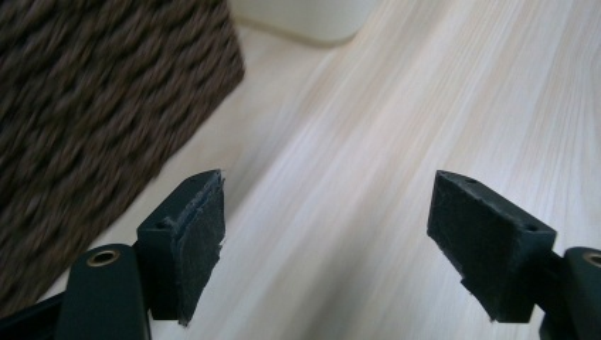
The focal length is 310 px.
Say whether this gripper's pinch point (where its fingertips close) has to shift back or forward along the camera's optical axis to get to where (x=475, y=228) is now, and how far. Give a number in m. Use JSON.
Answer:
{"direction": "back", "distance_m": 0.035}

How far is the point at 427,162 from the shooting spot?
0.527 feet

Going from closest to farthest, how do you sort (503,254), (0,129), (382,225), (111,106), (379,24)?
(503,254) < (0,129) < (111,106) < (382,225) < (379,24)

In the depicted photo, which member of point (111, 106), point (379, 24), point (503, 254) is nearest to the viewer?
point (503, 254)

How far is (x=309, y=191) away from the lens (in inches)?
6.20

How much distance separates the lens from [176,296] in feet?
0.218

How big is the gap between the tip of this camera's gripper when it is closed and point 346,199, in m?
0.044

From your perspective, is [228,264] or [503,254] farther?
[228,264]

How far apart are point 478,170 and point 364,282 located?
0.082 m

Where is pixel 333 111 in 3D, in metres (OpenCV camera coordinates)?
(0.019, -0.034, 0.178)

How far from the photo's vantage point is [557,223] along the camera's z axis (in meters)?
0.142

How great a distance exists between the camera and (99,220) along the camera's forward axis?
144mm

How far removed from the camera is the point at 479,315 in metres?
0.128

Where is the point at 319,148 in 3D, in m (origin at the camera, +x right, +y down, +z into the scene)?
(0.010, -0.012, 0.168)

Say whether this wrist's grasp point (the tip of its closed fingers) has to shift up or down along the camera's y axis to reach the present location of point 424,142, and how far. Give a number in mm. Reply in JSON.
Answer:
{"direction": "up", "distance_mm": 23}

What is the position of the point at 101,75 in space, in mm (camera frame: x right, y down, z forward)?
(-75, -35, 114)

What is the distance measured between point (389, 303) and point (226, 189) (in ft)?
0.312

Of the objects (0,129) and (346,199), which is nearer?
(0,129)

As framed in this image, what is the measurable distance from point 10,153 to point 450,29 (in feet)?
0.775

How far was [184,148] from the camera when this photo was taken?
6.78 inches

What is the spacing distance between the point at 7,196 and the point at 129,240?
0.174ft

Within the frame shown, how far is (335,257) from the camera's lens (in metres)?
0.142

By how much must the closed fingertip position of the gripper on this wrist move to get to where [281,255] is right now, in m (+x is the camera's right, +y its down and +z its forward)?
(-0.019, 0.033, 0.030)

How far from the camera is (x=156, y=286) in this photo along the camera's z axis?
0.066m

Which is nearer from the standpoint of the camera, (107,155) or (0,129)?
(0,129)

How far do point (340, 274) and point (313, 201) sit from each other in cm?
3.7

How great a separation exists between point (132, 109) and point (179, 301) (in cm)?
9.9
